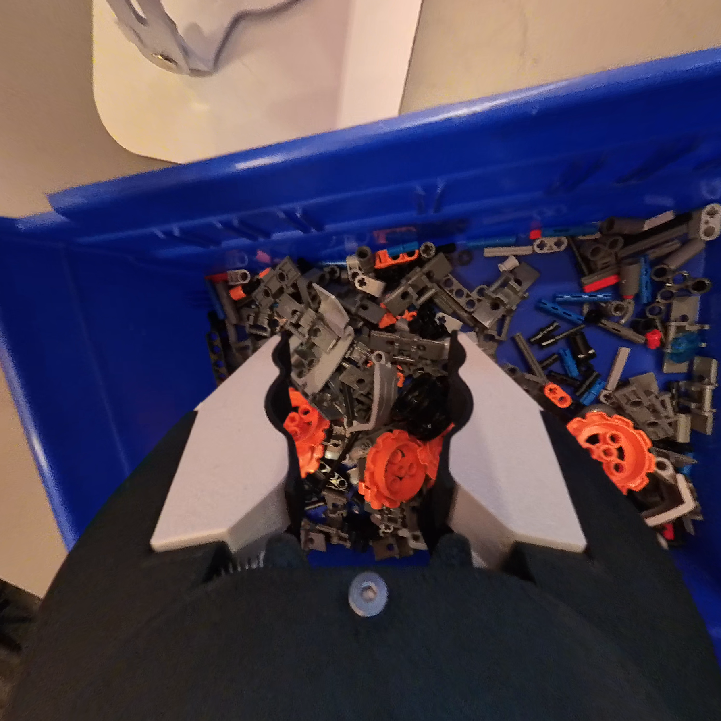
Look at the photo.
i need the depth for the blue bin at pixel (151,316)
That's 16.1cm.

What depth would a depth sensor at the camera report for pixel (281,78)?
Maybe 17.1cm.

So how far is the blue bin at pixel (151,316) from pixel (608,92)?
18.3cm or so.

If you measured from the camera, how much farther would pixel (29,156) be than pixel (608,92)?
Looks like 13.8cm.

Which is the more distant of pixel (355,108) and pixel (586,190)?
I think pixel (355,108).

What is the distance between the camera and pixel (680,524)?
Somewhere near 17.4cm.

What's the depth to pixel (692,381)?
Around 15.8cm.

